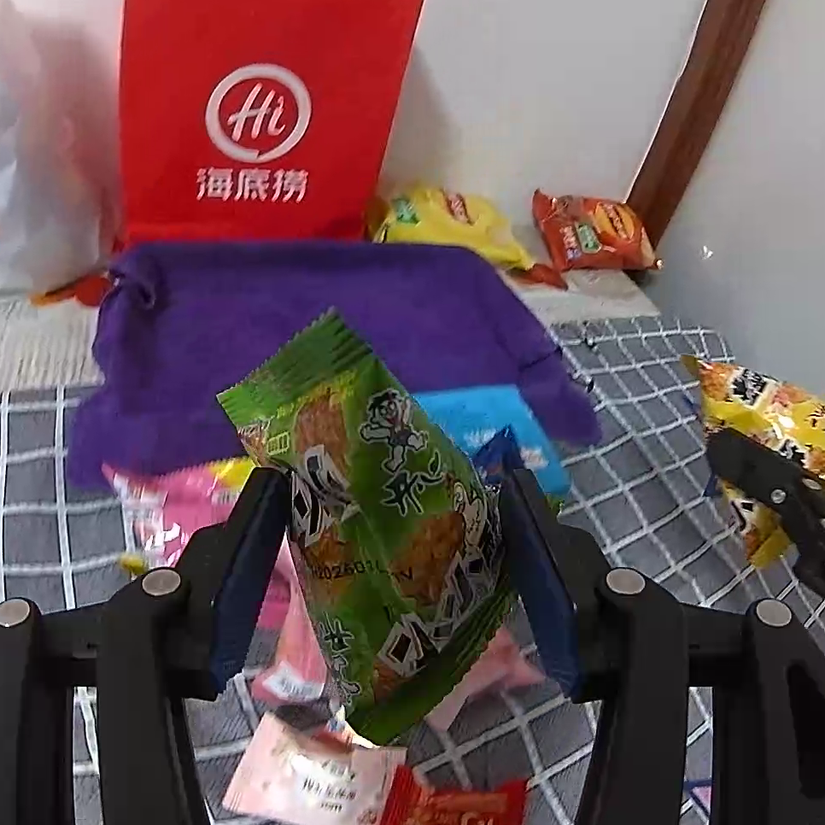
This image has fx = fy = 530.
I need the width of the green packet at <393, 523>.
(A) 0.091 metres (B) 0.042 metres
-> B
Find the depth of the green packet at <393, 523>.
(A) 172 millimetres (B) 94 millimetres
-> B
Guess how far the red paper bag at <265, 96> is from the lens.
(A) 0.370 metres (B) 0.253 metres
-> A
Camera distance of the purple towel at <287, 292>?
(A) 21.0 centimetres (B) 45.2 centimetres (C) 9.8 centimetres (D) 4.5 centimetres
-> B
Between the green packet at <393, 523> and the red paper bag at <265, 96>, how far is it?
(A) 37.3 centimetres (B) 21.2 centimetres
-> A
